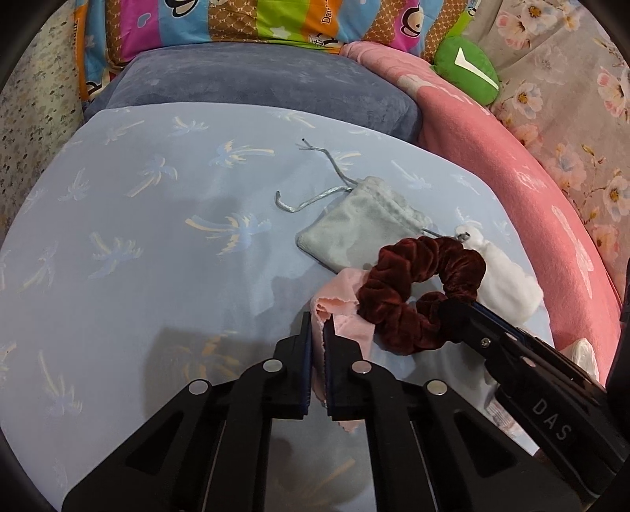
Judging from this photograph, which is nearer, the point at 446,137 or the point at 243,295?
the point at 243,295

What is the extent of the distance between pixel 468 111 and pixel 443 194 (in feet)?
1.498

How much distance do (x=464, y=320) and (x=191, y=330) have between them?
0.147 metres

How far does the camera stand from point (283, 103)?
0.359 meters

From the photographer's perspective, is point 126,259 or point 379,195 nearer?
point 126,259

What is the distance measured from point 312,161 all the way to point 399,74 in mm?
575

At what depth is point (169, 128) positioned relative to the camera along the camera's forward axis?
192 millimetres

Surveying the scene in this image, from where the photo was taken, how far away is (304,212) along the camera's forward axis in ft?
0.574

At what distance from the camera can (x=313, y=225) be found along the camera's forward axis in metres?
0.171

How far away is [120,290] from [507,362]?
206 mm

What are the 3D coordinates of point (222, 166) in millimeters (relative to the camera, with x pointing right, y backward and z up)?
(-81, -179, 75)

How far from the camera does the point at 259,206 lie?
0.167 m

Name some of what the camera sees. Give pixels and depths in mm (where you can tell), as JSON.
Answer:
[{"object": "light blue palm-print sheet", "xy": [158, 256], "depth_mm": 127}, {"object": "blue-grey cushion", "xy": [256, 83], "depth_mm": 320}, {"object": "small pink cloth", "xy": [347, 292], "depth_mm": 123}, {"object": "scrunchie", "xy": [398, 284], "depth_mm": 126}, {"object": "grey drawstring pouch", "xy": [354, 232], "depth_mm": 169}, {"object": "green plush", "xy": [465, 67]}]

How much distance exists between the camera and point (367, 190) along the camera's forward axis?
0.611 ft

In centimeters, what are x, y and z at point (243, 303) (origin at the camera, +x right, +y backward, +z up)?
(-4.3, -12.9, -2.6)

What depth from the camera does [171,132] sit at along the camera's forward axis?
0.620 feet

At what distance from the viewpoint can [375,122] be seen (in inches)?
19.24

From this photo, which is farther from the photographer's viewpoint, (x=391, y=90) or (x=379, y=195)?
(x=391, y=90)
